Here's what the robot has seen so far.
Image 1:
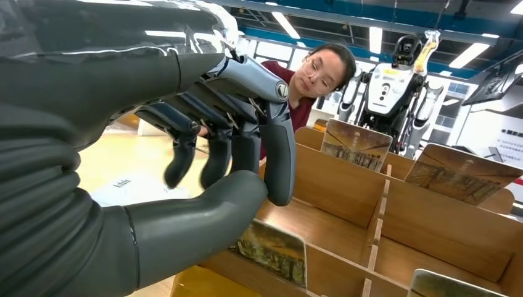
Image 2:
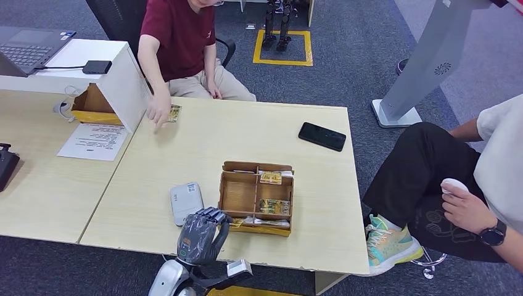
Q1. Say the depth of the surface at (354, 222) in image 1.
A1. approx. 24.5 cm

